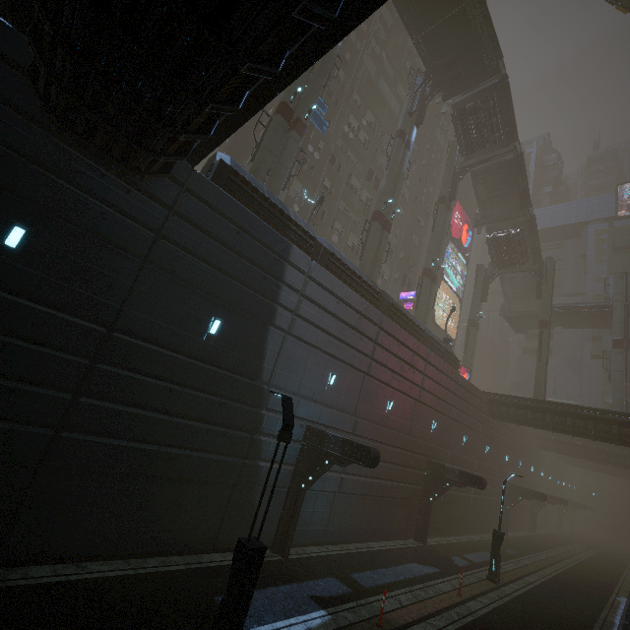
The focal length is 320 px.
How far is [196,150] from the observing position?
10133 millimetres

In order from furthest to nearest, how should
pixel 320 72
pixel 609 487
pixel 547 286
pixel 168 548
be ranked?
pixel 609 487, pixel 547 286, pixel 320 72, pixel 168 548

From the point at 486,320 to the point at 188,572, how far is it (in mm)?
70001

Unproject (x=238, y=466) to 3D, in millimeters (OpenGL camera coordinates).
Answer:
(-2823, -5591, -11656)

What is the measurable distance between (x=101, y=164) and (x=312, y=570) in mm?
15517

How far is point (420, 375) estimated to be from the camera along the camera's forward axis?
69.3 feet

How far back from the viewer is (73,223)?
28.1 ft

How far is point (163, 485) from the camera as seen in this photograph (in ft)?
33.0

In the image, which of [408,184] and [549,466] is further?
[549,466]

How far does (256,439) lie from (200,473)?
2.30 m

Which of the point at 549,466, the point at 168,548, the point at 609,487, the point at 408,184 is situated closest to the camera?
the point at 168,548

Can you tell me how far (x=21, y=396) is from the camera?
7.65 m

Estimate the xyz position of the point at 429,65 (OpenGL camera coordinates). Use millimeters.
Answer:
(10660, 23196, -29281)

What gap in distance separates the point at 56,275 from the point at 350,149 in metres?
33.7

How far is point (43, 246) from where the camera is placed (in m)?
8.14

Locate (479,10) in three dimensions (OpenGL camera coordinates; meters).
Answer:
(13.27, 24.51, -25.34)

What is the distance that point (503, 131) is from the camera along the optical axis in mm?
30922

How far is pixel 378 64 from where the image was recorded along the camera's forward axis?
3788 centimetres

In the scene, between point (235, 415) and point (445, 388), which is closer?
point (235, 415)

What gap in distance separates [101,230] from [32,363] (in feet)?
12.6

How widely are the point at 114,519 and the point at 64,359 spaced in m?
4.88

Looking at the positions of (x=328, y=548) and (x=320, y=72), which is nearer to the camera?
(x=328, y=548)

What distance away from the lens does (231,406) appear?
37.8 feet
